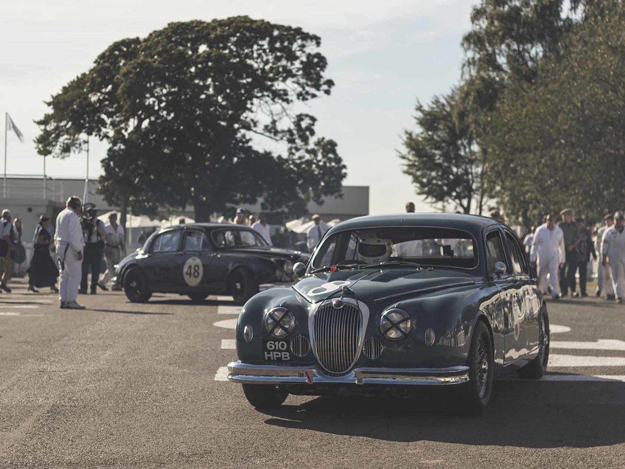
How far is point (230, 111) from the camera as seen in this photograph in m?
50.1

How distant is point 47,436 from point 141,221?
52.4 meters

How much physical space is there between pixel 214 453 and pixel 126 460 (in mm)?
541

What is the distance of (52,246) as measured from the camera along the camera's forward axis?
2473cm

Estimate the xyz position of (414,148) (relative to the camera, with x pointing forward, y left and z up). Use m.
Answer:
(69.93, -6.62, 5.61)

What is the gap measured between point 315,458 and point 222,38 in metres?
45.6

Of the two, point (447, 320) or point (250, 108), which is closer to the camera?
point (447, 320)

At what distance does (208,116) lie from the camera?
4956 centimetres

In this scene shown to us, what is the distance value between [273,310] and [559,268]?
16706 millimetres

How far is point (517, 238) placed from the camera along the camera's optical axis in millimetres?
10540

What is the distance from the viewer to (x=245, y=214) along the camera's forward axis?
25.3 metres

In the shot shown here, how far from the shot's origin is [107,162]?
49.9 metres

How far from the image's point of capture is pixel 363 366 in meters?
7.48

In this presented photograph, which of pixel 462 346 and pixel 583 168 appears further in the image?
pixel 583 168

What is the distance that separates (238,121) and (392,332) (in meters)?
43.7

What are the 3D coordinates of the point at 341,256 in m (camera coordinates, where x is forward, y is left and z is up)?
(9.21, -0.24, -0.19)

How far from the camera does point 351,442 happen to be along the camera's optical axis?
681 cm

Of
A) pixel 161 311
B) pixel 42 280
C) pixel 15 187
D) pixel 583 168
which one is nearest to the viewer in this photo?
pixel 161 311

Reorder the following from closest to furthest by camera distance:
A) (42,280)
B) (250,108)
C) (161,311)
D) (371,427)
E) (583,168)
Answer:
(371,427), (161,311), (42,280), (583,168), (250,108)

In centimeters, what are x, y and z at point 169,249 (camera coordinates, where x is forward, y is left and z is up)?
(2042, 273, -28)

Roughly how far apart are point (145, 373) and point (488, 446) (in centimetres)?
441

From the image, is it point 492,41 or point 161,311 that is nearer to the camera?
point 161,311

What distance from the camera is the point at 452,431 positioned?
23.7 feet
